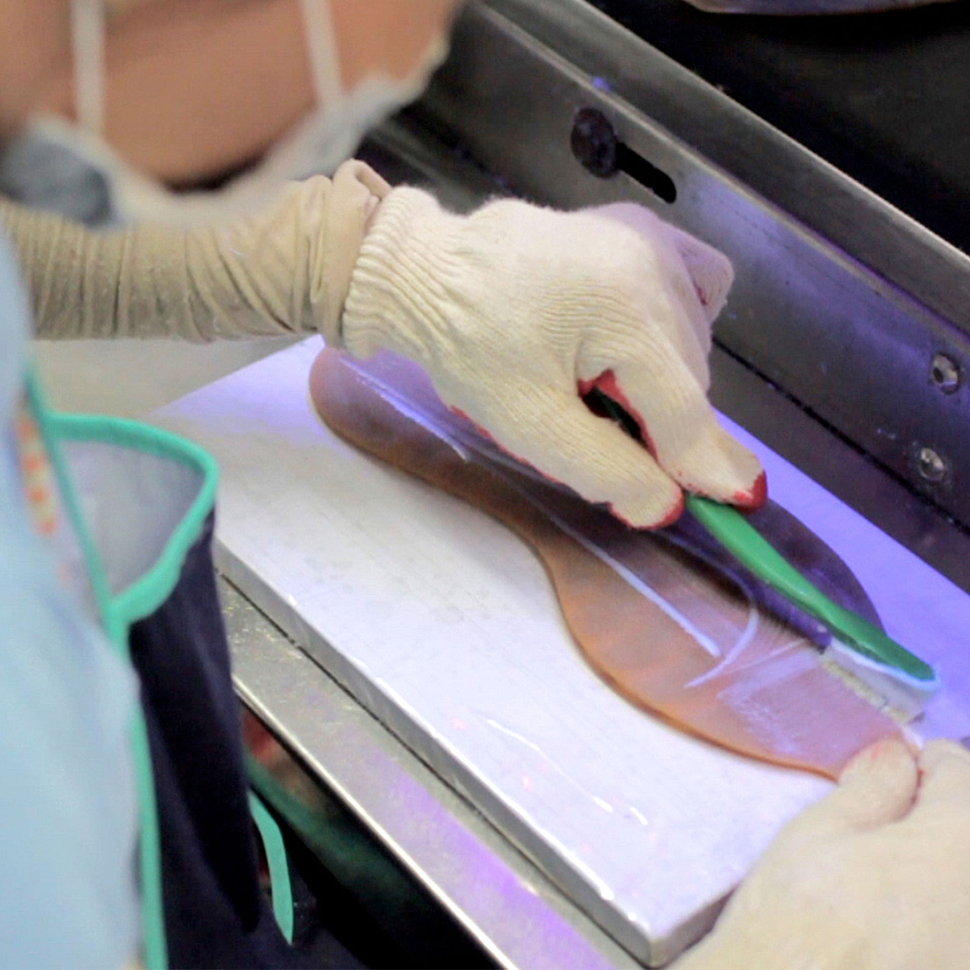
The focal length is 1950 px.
| the glove cuff at (401, 276) end-to-end length | 0.065 m. |
| length (the green handled brush at (792, 585)) | 0.162 m. |
| the metal slot at (615, 154) real width | 0.018 m. |
| the white cotton glove at (561, 340) span across | 0.101 m. |
| object length the metal slot at (615, 154) | 0.054 m. |
| the metal screw at (594, 142) max extent | 0.031 m. |
| proximity winner the metal screw at (594, 142) vs the green handled brush at (792, 585) | The green handled brush. |
